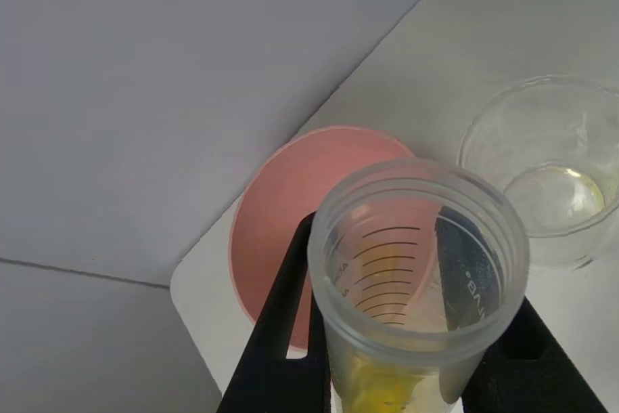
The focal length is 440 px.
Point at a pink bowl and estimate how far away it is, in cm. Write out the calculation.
Position in the image: (335, 149)
Opposite edges: (231, 272), (368, 129)
Size in pixels = √((368 - 231)² + (272 - 129)²) = 198 px
Real size ≈ 13.5 cm
Depth = focal length · real size / size in pixels = 440 · 13.5 / 198 = 30.0 cm
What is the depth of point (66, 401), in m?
0.485
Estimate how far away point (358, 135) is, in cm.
29.0
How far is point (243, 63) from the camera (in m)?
0.318
